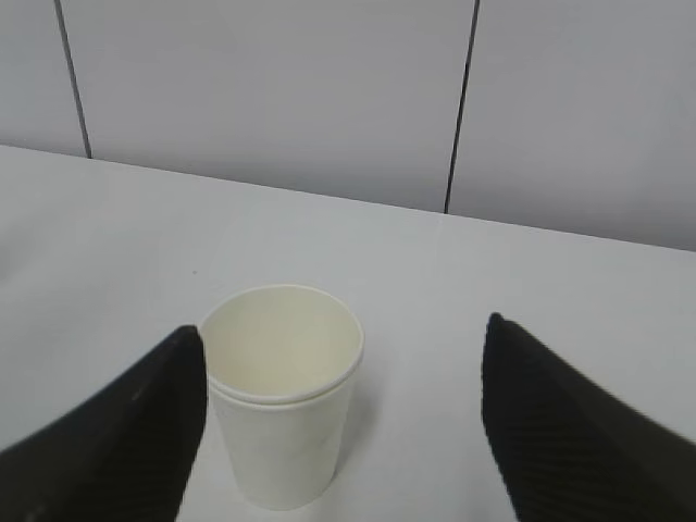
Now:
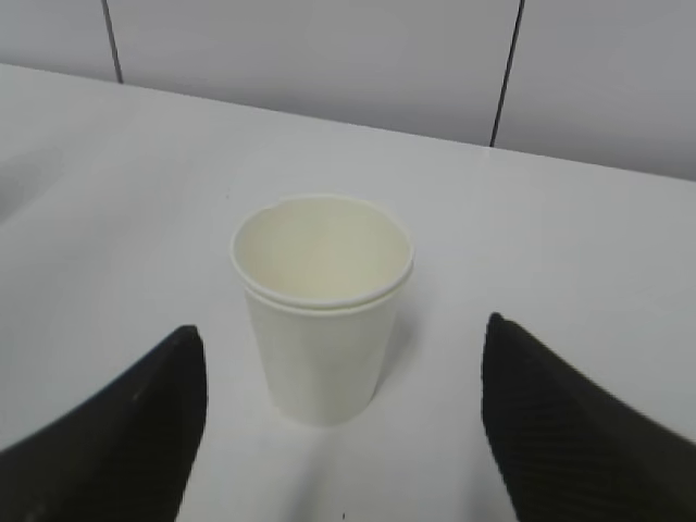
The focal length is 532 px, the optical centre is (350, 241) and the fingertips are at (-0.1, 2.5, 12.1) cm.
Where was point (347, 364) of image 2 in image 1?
[308, 450]
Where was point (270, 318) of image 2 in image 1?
[235, 414]
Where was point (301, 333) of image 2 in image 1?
[265, 426]
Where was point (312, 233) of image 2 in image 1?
[274, 322]
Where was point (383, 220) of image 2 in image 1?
[337, 309]
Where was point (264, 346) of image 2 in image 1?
[231, 438]
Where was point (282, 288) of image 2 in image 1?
[246, 384]
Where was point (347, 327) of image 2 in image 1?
[306, 418]
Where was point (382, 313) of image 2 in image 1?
[337, 400]
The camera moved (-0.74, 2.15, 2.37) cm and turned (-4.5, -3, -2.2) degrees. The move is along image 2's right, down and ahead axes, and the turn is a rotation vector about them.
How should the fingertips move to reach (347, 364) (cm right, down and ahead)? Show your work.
In image 1: (308, 450)
Lens distortion: small
Without the rotation = (308, 450) rotated by (4.5, 3, 2.2) degrees = (330, 401)
Disparity in y = 401 - 364 = 37 px
Pixels from centre = 401 - 241 = 160 px
Depth = (focal length * move down - pixels from centre * move ahead) / disparity = (532 * 2.15 - 160 * 2.37) / 37 = (1143.8 - 379.2) / 37 = 764.6 / 37 = 20.7 cm
Right of the camera = (x - centre x) * depth / focal length = (347 - 350) * 20.7 / 532 = -0.1 cm
Down from the camera = (y - centre y) * depth / focal length = (364 - 241) * 20.7 / 532 = 4.8 cm
Offset = (right, down, depth) - fingertips = (-0.1, 4.8, 20.7) - (-0.1, 2.5, 12.1) = (0.0, 2.3, 8.6) cm
Would closing now pinch that exact spot? no
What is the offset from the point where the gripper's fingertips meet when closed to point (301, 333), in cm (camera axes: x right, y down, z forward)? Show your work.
In image 1: (265, 426)
Lens distortion: small
Without the rotation = (265, 426) rotated by (4.5, 3, 2.2) degrees = (289, 376)
Disparity in y = 376 - 333 = 43 px
Pixels from centre = 376 - 241 = 135 px
Depth = (focal length * move down - pixels from centre * move ahead) / disparity = (532 * 2.15 - 135 * 2.37) / 43 = (1143.8 - 319.95) / 43 = 823.85 / 43 = 19.2 cm
Right of the camera = (x - centre x) * depth / focal length = (301 - 350) * 19.2 / 532 = -1.8 cm
Down from the camera = (y - centre y) * depth / focal length = (333 - 241) * 19.2 / 532 = 3.3 cm
Offset = (right, down, depth) - fingertips = (-1.8, 3.3, 19.2) - (-0.1, 2.5, 12.1) = (-1.7, 0.8, 7.1) cm
Would closing now pinch that exact spot? no
